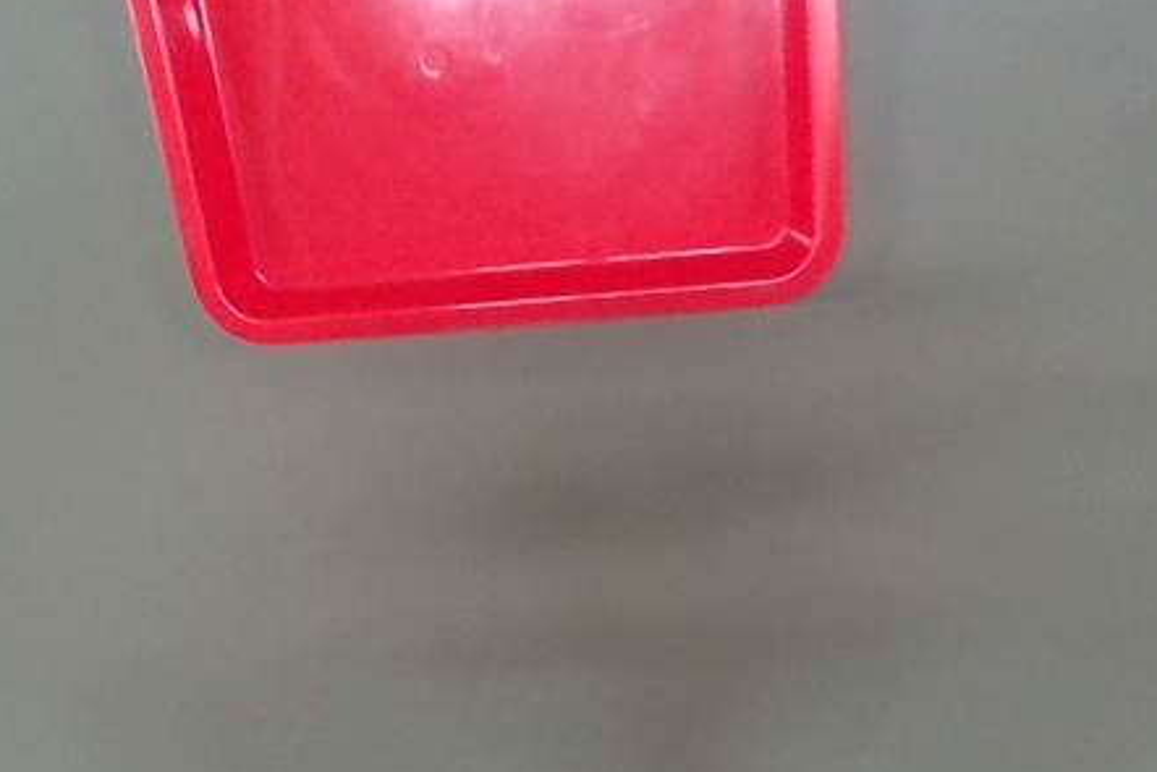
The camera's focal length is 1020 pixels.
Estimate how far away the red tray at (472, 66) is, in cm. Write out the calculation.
Physical size ≈ 33.3 cm
Edges: (145, 74), (841, 57)
Size in the image = √((841 − 145)² + (74 − 57)²) = 696 px
Depth = focal length × physical size ÷ size in the image = 1020 × 33.3 ÷ 696 = 48.8 cm
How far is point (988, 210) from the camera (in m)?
0.52
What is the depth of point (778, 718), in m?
0.64
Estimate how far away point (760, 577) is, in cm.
60.2
